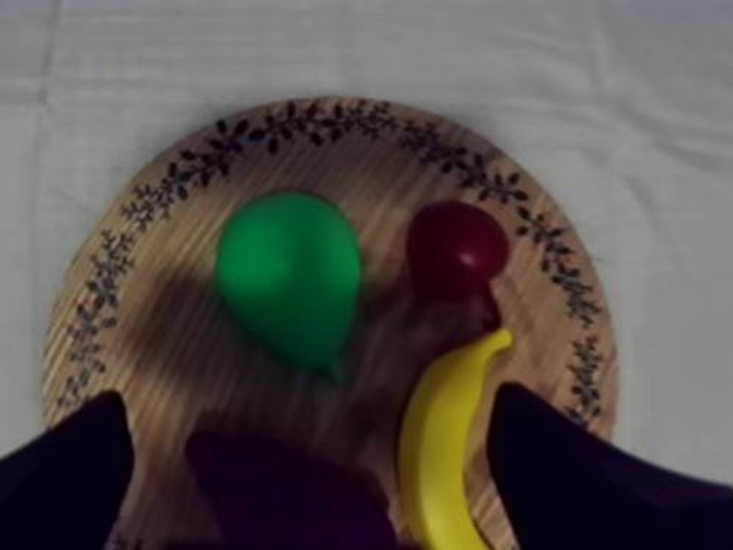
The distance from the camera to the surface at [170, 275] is 26.0 cm.
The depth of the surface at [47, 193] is 25.3 cm.
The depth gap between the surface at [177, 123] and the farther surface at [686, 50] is 6.2 cm.
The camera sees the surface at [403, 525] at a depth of 26.0 cm.
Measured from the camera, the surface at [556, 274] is 29.2 cm away.
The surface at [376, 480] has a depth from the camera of 27.1 cm.
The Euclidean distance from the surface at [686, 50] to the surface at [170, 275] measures 36.3 cm.
